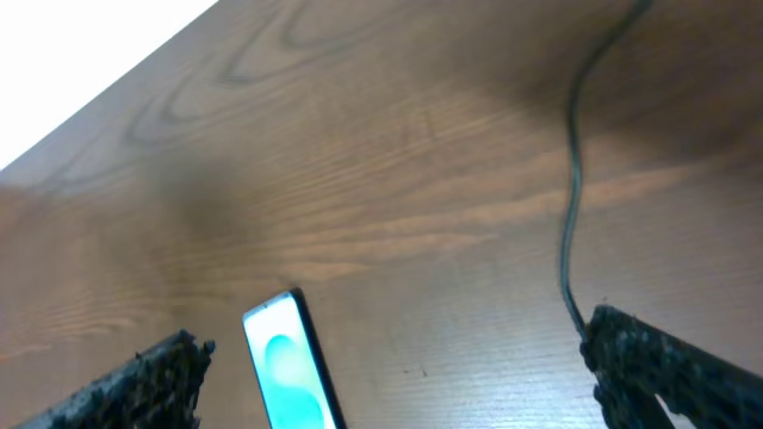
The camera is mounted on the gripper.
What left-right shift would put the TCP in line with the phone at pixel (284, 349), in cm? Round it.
Approximately 9 cm left.
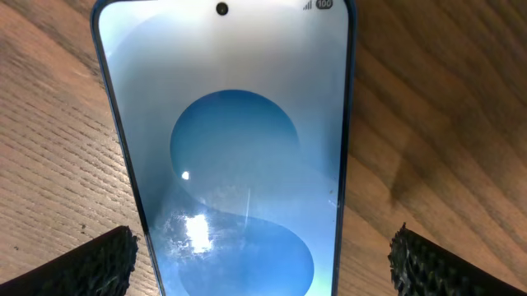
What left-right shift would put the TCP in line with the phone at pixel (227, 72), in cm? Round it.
Approximately 1 cm left.
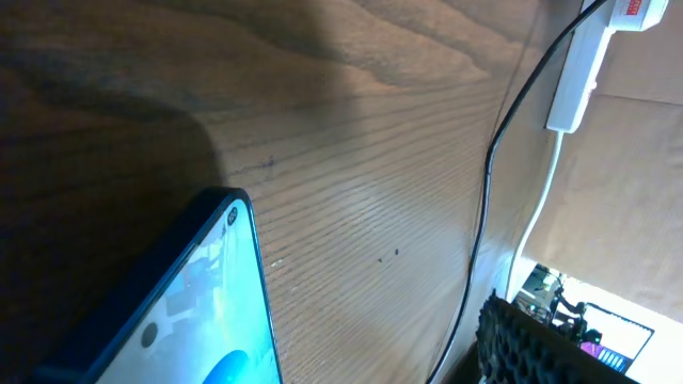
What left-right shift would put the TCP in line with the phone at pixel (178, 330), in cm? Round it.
Approximately 3 cm left.
